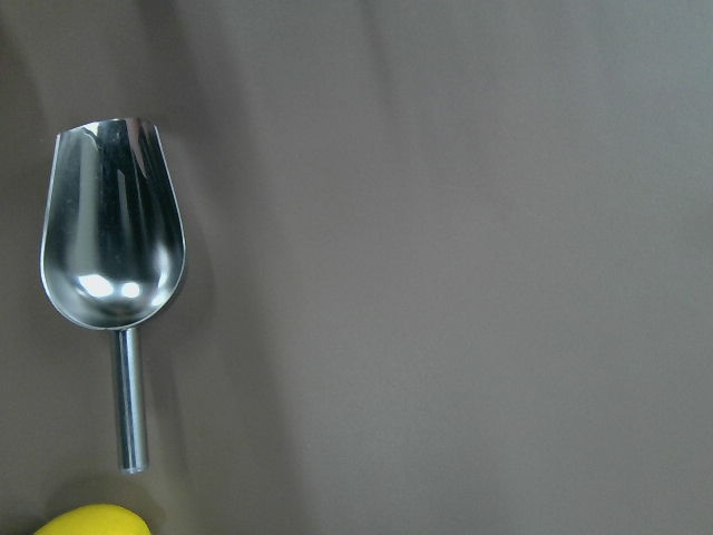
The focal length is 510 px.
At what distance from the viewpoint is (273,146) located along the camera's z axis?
1.209 feet

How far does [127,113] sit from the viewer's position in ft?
1.209

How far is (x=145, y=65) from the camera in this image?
36.5cm

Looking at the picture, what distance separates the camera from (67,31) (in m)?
0.363

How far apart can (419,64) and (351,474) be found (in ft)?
1.001

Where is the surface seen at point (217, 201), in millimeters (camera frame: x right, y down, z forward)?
(-102, -47, 373)

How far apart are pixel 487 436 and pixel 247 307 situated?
0.667 ft

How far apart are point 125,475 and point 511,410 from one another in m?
0.298

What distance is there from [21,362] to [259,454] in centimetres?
19.2

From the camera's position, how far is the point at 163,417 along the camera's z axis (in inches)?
15.36

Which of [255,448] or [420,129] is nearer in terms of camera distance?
[420,129]

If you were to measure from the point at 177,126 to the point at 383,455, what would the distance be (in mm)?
285

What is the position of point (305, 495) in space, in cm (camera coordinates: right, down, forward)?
(-4.0, 17.5, 39.4)

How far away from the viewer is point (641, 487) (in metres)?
0.388

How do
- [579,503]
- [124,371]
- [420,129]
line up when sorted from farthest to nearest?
[579,503] → [420,129] → [124,371]

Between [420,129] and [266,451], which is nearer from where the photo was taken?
[420,129]

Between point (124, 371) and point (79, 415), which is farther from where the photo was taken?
point (79, 415)

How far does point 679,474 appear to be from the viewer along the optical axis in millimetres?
387

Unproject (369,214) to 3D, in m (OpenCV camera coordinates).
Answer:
(0.008, -0.037, 0.372)

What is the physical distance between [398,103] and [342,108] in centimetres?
4.0

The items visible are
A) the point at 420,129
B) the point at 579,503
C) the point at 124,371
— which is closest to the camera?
the point at 124,371

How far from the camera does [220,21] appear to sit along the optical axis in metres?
0.361

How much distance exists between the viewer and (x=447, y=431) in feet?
1.269
